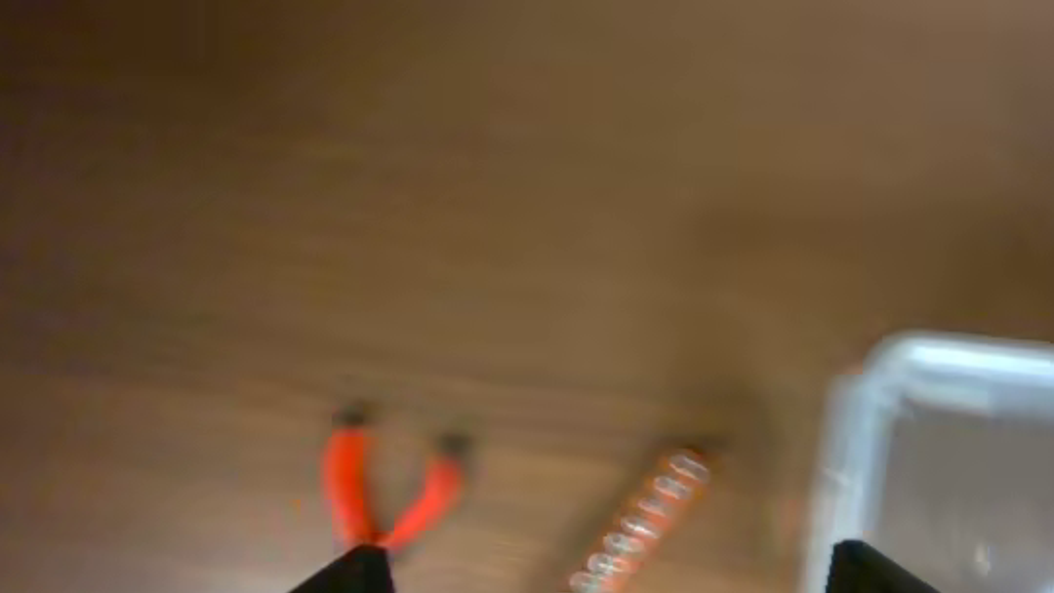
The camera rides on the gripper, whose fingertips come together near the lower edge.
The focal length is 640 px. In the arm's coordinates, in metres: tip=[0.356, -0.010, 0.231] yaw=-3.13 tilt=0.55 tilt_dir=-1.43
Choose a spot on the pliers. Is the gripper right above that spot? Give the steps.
Pliers: pixel (346, 455)
Spot straight below the gripper: (648, 459)
Error right in the picture ≈ -0.163 m
Error up in the picture ≈ 0.000 m
Picture right, in the arm's axes = (cos(yaw), sin(yaw)) = (cos(-3.13), sin(-3.13)) = (-1.000, -0.012)
Picture up, in the arm's axes = (-sin(yaw), cos(yaw)) = (0.012, -1.000)
Move = error right × picture right + error up × picture up = -0.163 × (-1.000, -0.012) + 0.000 × (0.012, -1.000) = (0.163, 0.002) m
New position = tip + move = (0.356, -0.010) + (0.163, 0.002) = (0.519, -0.008) m
Distance to move = √(0.163² + 0.002²) = 0.163 m
Lined up (within 0.02 m)? 0.163 ≥ 0.02, so no
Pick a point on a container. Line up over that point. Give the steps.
Container: pixel (1027, 469)
Spot straight below the gripper: (648, 459)
Error right in the picture ≈ 0.194 m
Error up in the picture ≈ -0.002 m
Picture right, in the arm's axes = (cos(yaw), sin(yaw)) = (cos(-3.13), sin(-3.13)) = (-1.000, -0.012)
Picture up, in the arm's axes = (-sin(yaw), cos(yaw)) = (0.012, -1.000)
Move = error right × picture right + error up × picture up = 0.194 × (-1.000, -0.012) + (-0.002) × (0.012, -1.000) = (-0.194, 0.000) m
New position = tip + move = (0.356, -0.010) + (-0.194, 0.000) = (0.162, -0.010) m
Distance to move = √((-0.194)² + 0.000²) = 0.194 m
Lined up already (within 0.02 m)? 0.194 ≥ 0.02, so no
